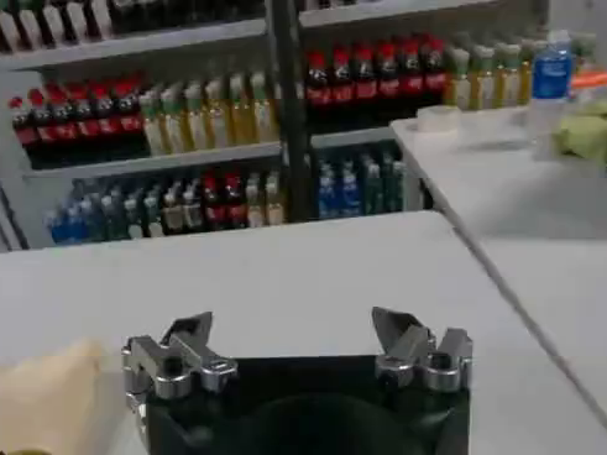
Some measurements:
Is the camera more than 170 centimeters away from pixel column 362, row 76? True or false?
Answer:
False.
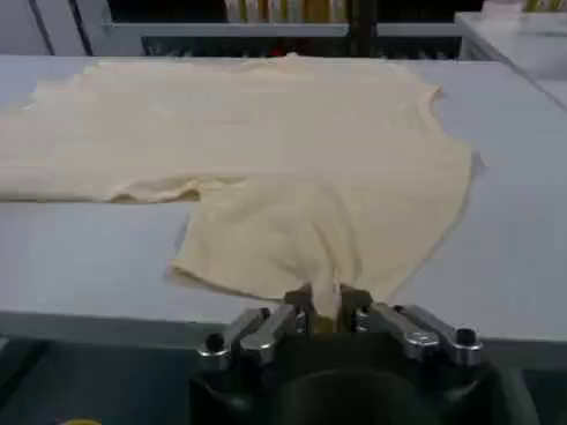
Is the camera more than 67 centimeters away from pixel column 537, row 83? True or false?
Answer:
False.
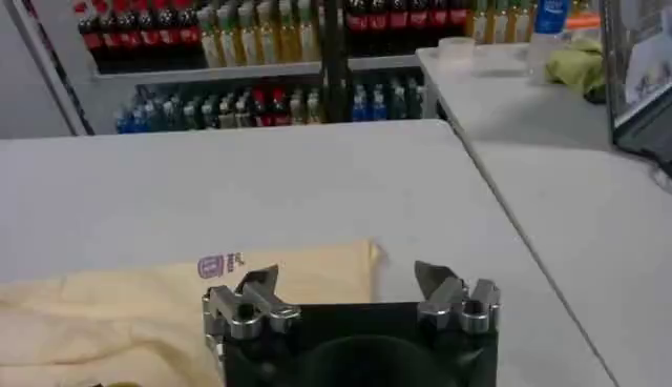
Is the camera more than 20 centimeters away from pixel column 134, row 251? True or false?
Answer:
True.
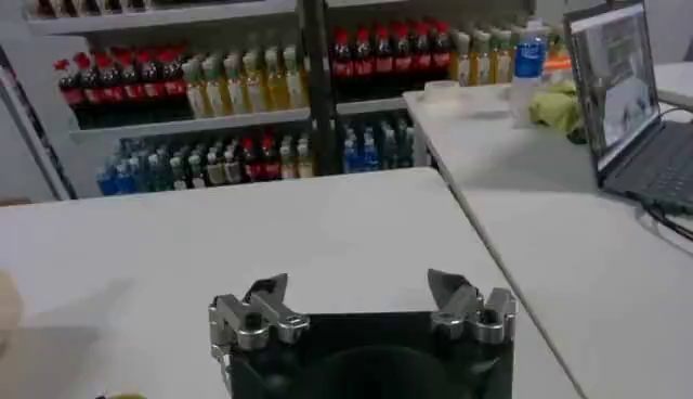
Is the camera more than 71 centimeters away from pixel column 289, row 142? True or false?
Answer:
True.
